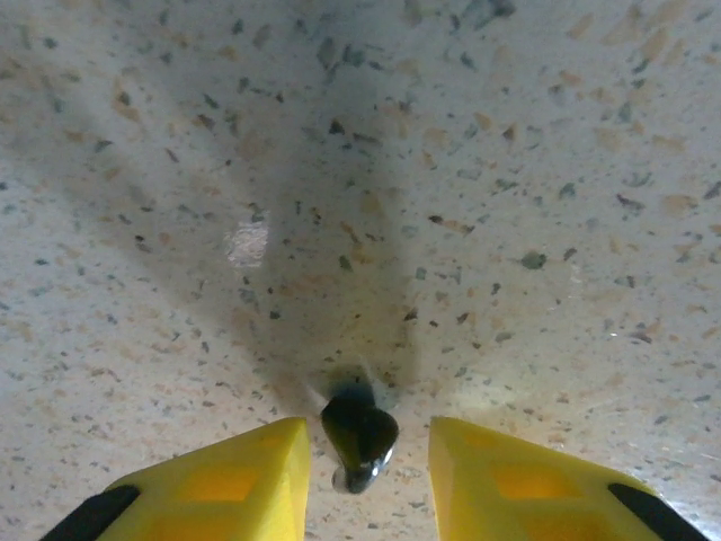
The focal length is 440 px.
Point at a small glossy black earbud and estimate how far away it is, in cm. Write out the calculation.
Location: (361, 434)
Edge pixels: (354, 396), (371, 484)
Size in pixels = sqrt((371 - 354)^2 + (484 - 396)^2) = 90 px
Physical size: about 1.7 cm
Distance from the camera = focal length * physical size / size in pixels = 440 * 1.7 / 90 = 8.3 cm
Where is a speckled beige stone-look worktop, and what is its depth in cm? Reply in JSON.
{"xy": [507, 169], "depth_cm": 6.3}
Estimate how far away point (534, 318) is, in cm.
7.6
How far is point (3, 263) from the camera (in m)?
0.089
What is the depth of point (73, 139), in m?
0.071
